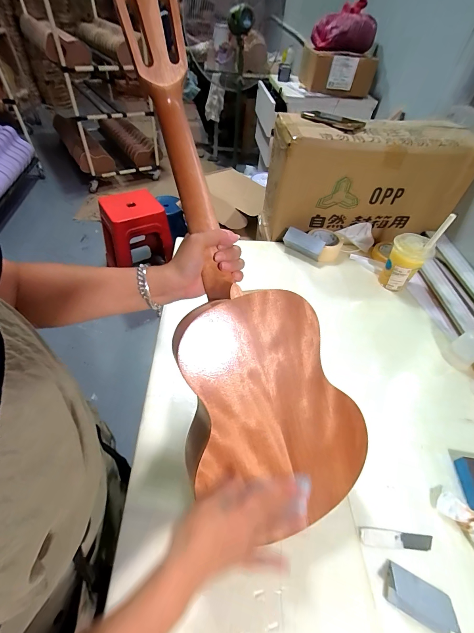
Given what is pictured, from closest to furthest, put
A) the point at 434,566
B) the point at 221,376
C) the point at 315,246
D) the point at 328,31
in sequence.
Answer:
the point at 221,376, the point at 434,566, the point at 315,246, the point at 328,31

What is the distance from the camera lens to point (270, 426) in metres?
0.34

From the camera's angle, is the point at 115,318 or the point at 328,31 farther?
the point at 115,318

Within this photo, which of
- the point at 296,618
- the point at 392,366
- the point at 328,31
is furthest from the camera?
the point at 328,31

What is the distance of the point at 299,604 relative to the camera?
0.36 meters

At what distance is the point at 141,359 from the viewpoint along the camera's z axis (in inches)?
60.21

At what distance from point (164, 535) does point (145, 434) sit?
5.62 inches

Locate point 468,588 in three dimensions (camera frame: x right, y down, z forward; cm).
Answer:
(29.7, 35.0, 38.8)

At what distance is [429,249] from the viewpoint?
0.66m

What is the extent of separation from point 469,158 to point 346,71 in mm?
706

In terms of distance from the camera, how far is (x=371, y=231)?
823 mm

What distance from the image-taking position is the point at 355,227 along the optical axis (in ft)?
2.69

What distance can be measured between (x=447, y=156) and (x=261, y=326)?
697 millimetres

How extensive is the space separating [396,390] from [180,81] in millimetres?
603

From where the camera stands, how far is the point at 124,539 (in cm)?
38.0

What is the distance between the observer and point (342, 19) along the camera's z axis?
106.7 centimetres

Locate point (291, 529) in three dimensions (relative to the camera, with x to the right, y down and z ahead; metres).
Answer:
(0.066, 0.259, 0.361)

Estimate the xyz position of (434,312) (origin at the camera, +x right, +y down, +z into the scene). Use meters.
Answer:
(0.471, -0.009, 0.697)

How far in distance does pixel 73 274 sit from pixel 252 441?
291 millimetres

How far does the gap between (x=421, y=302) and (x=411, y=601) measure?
1.923ft

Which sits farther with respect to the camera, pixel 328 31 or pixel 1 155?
pixel 1 155

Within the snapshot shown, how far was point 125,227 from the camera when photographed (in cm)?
140.0
